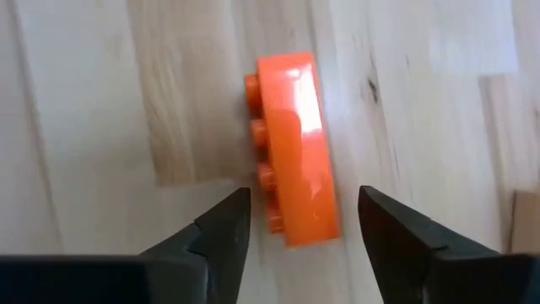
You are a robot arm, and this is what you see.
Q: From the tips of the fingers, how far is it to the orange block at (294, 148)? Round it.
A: Roughly 1 in.
